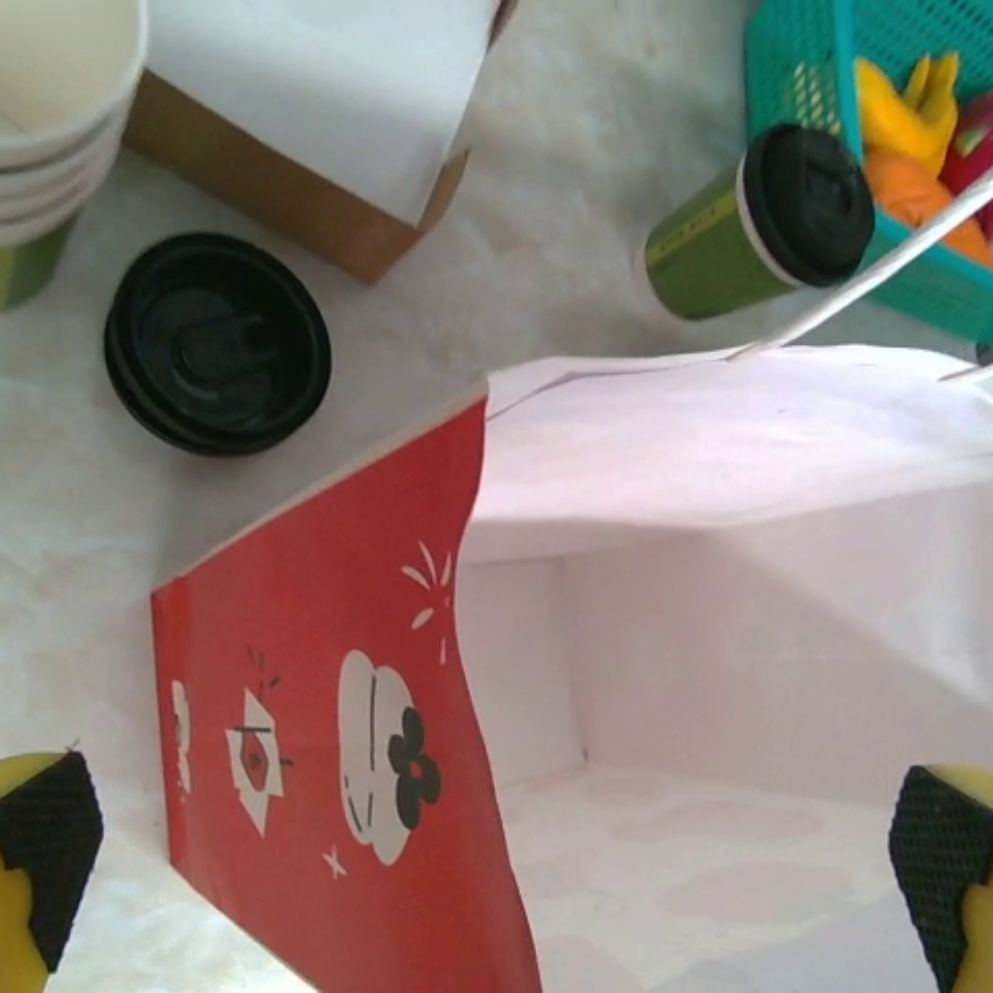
Does the black lid near <220, 352> measure wider than 20 cm across? Format: JSON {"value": false}
how far away is the teal basket near <803, 42> from the black lid near <220, 352>
Report lengths in centimetres. Format: JSON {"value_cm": 44}
